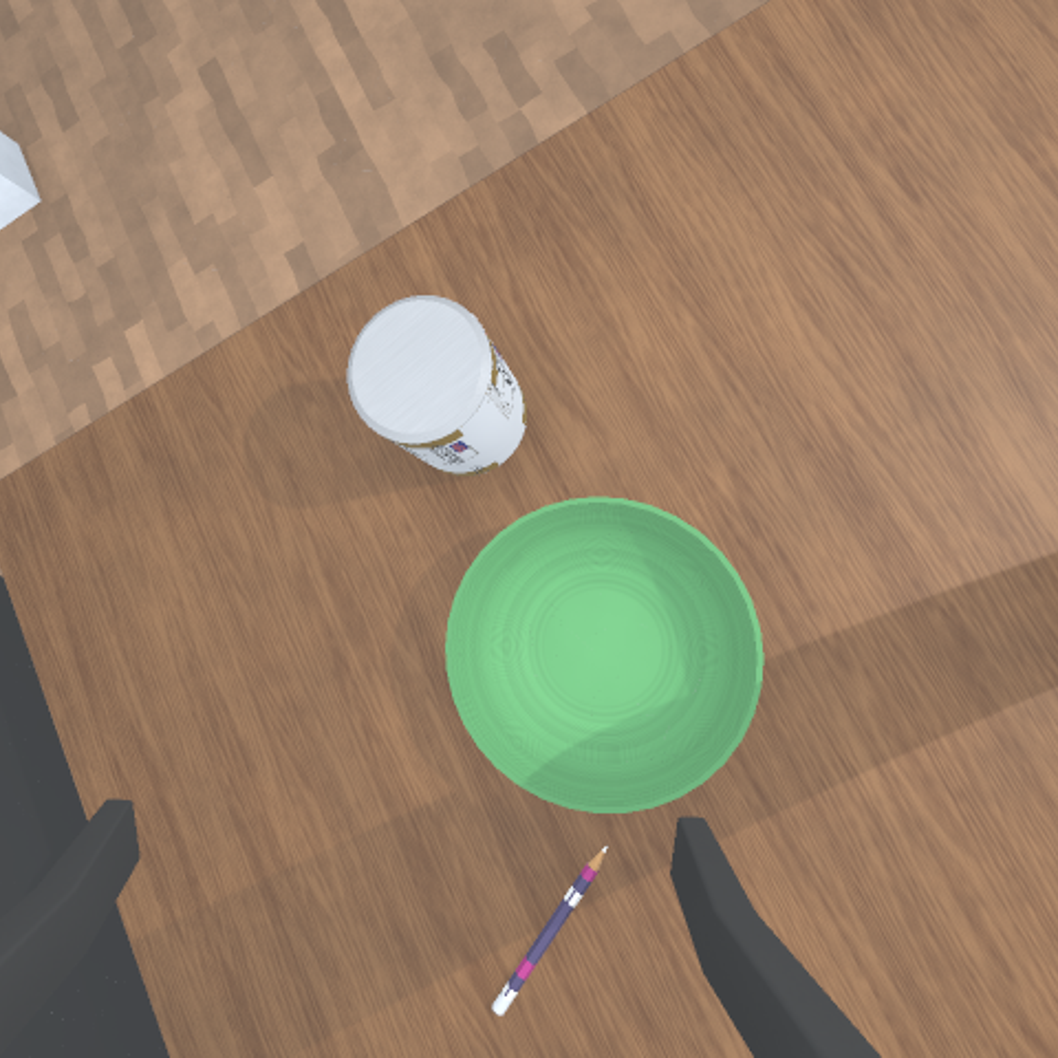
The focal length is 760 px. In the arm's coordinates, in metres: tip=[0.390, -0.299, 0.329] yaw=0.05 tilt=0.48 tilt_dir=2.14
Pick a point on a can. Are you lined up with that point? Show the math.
Can: pixel (437, 386)
Going straight down, the gripper lands at: (570, 682)
Error right in the image ≈ -0.055 m
Error up in the image ≈ 0.147 m
Image right, in the arm's axes = (cos(yaw), sin(yaw)) = (cos(0.05), sin(0.05)) = (0.999, 0.050)
Image up, in the arm's axes = (-sin(yaw), cos(yaw)) = (-0.050, 0.999)
Move = error right × image right + error up × image up = -0.055 × (0.999, 0.050) + 0.147 × (-0.050, 0.999) = (-0.062, 0.144) m
New position = tip + move = (0.390, -0.299) + (-0.062, 0.144) = (0.328, -0.155) m
Length of the move = √((-0.062)² + 0.144²) = 0.157 m
Lined up (within 0.02 m)? 0.157 ≥ 0.02, so no
